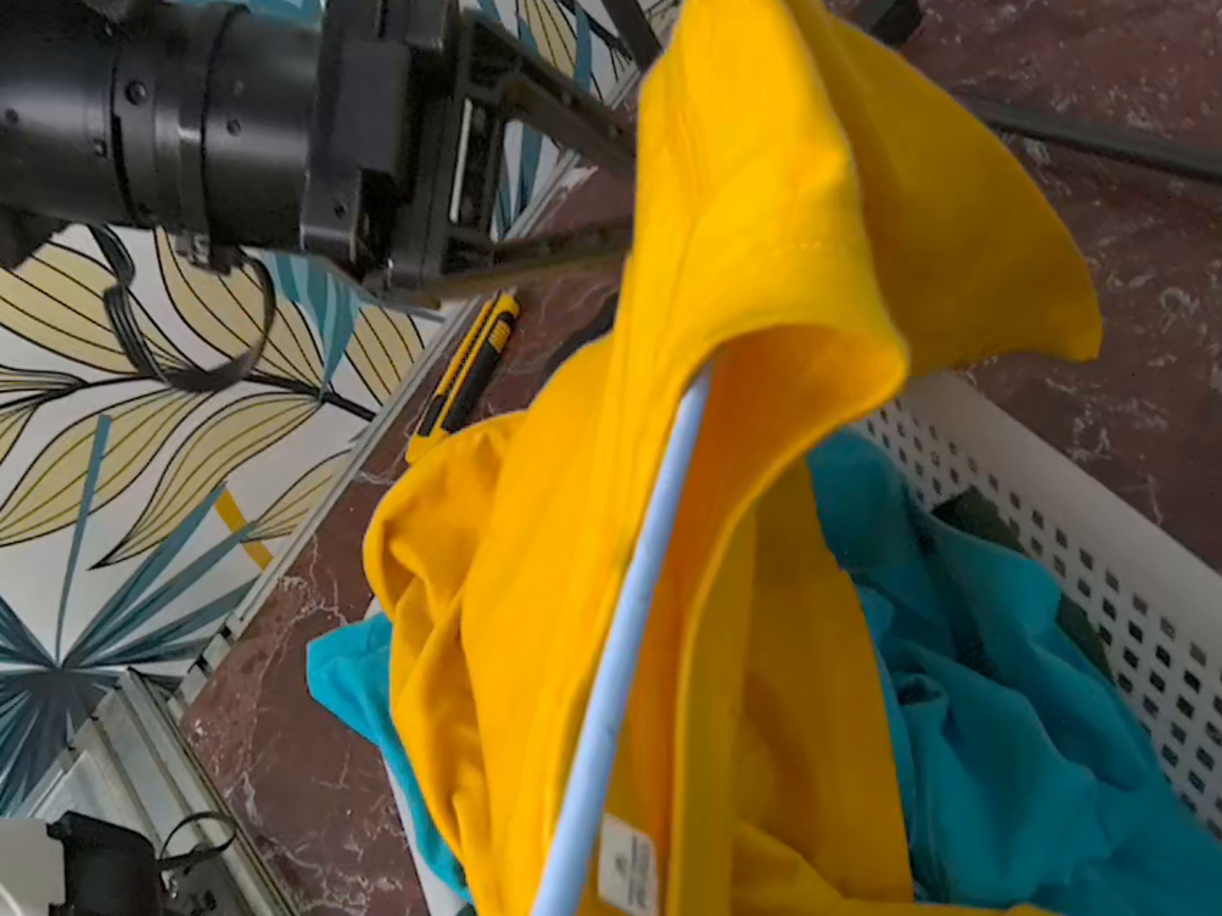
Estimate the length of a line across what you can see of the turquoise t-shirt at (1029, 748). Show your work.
Actual size ≈ 8.0 cm
Opposite edges: (908, 830), (1117, 690)
Size in pixels = √((1117 − 908)² + (830 − 690)²) = 252 px
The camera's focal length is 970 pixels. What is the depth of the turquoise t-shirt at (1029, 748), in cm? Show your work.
Depth = focal length × actual size / size in pixels = 970 × 8.0 / 252 = 30.8 cm
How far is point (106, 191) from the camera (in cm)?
25.8
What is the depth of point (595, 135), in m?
0.264
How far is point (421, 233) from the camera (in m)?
0.253
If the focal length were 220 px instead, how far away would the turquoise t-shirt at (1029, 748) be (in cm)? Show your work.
Depth = focal length × actual size / size in pixels = 220 × 8.0 / 252 = 7.0 cm
